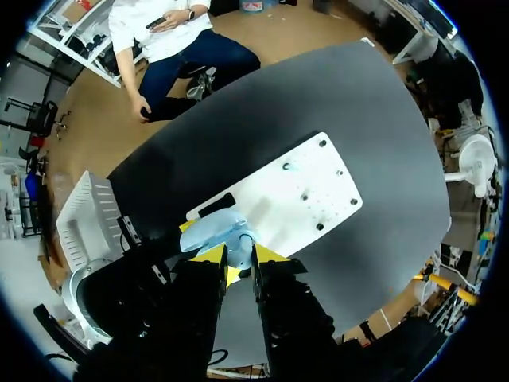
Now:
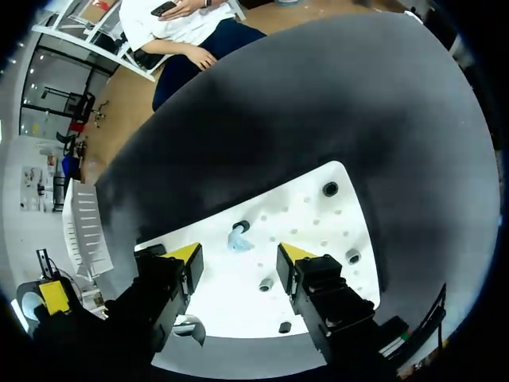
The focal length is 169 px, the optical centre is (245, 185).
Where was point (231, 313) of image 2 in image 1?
[283, 231]
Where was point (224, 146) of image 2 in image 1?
[263, 127]
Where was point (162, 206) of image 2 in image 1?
[217, 170]
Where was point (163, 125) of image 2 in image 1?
[208, 115]
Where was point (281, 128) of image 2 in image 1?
[294, 119]
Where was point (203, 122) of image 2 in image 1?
[246, 114]
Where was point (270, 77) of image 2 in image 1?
[283, 91]
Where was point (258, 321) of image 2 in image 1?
[301, 230]
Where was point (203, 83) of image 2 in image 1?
[238, 89]
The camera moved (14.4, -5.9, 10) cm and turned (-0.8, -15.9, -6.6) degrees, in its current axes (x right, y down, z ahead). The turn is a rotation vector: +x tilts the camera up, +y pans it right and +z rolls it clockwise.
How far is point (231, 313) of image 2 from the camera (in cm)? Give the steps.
Same point in image 1: (283, 231)
Lens distortion: too large to triangulate
Depth: about 15.0 cm
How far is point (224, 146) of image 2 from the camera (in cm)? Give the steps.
Same point in image 1: (263, 127)
Lens distortion: small
Corrected for the turn = (263, 127) rotated by (0.8, 15.9, 6.6) degrees = (321, 125)
Parallax in x = 321 - 224 = 97 px
Pixels from centre = 321 - 245 = 76 px
Depth = (focal length * move right - pixels from centre * move ahead) / parallax = (169 * 14.4 - 76 * 10) / 97 = (2433.6 - 760) / 97 = 1673.6 / 97 = 17.3 cm
